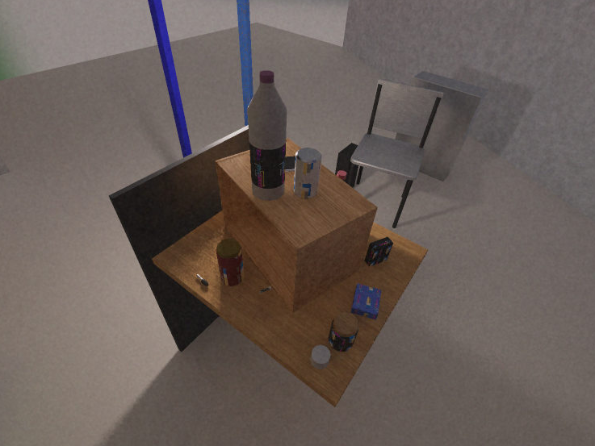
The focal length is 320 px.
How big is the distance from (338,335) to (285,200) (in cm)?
37.0

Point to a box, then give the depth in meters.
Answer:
(366, 302), 0.941 meters

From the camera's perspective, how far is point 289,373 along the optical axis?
61.44 inches

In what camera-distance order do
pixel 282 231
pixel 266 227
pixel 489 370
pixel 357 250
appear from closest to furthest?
1. pixel 282 231
2. pixel 357 250
3. pixel 266 227
4. pixel 489 370

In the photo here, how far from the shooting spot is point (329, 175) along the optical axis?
94.9cm

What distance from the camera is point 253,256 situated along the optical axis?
1.068 meters

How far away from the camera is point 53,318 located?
170.6 centimetres

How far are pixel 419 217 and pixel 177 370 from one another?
1.865 m

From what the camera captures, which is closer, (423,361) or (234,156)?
(234,156)

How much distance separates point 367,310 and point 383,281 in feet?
0.466

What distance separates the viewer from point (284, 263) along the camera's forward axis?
41.46 inches

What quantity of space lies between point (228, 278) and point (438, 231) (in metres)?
1.823

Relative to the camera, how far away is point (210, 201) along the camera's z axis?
1262mm

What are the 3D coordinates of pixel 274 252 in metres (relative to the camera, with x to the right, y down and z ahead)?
(-0.075, 0.100, 1.082)

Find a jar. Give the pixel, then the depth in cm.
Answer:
(343, 331), 79.8 cm

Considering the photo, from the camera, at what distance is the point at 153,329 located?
168.9cm

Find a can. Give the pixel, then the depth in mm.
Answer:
(307, 172), 803 mm

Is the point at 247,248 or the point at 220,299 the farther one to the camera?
the point at 247,248

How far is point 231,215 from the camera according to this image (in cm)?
114.1

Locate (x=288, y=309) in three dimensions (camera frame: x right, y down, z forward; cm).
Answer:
(-2.6, 25.0, 94.3)
